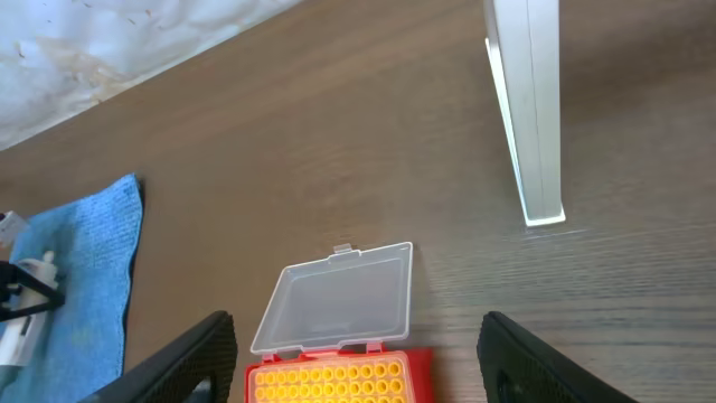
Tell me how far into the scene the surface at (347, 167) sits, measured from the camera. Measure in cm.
34.6 centimetres.
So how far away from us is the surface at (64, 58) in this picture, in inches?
20.3 inches.
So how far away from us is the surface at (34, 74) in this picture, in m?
0.542 metres.
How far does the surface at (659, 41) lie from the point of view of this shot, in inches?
10.3 inches.
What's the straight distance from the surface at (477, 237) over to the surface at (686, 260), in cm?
12.2 centimetres.
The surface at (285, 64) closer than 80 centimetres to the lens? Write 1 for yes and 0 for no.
1
